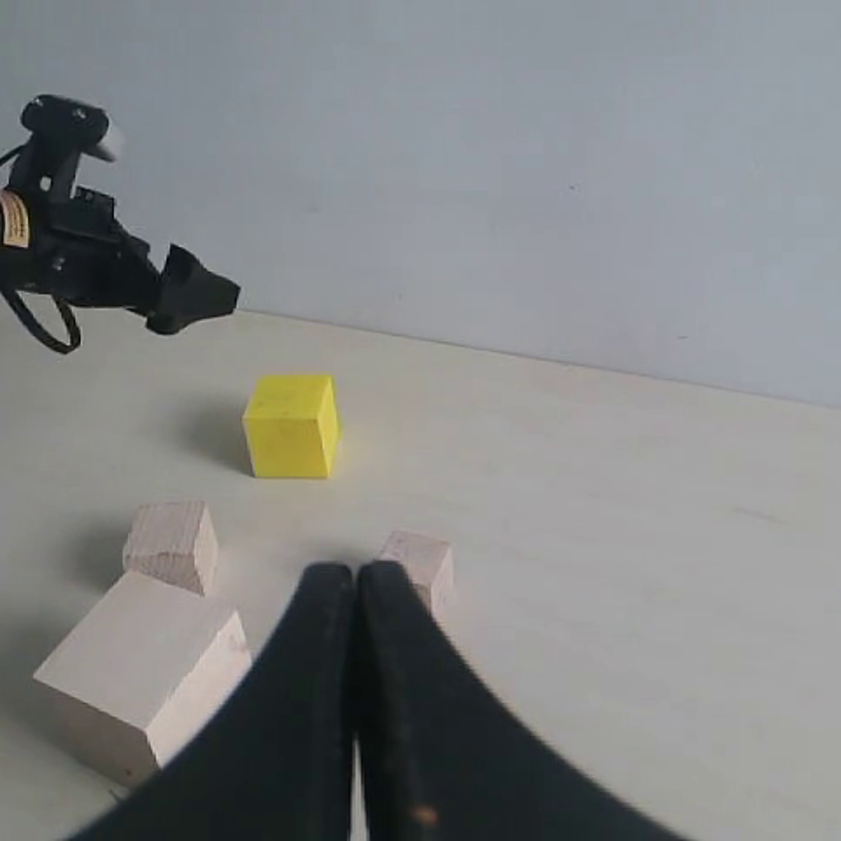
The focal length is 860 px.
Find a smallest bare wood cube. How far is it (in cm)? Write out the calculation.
Position in the image: (174, 544)
Endpoints: (133, 526), (216, 553)
Apparent span = √((216 − 133)² + (553 − 526)²) = 87 px
Real span ≈ 6.0 cm
Distance from the camera = focal length × real span ÷ apparent span = 860 × 6.0 ÷ 87 = 59.3 cm
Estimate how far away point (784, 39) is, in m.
0.54
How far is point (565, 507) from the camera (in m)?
0.62
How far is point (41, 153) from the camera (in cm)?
52.6
